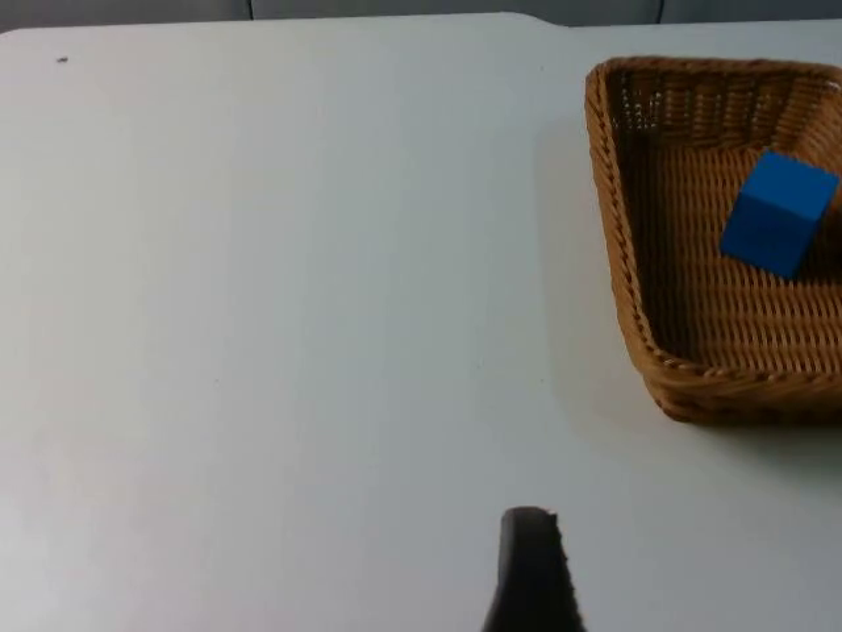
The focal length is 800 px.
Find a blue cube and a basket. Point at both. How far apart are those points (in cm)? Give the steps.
Blue cube: at (784, 198), depth ≈ 50.8 cm
Basket: at (732, 342), depth ≈ 50.5 cm
Offset in the image plane ≈ 9.7 cm
Depth offset = 50.8 - 50.5 = 0.3 cm
Distance = √(offset in the image plane² + depth offset²) = √(9.7² + 0.3²) = 9.7 cm
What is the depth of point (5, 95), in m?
0.670
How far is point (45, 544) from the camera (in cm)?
41.8
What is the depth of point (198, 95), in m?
0.676
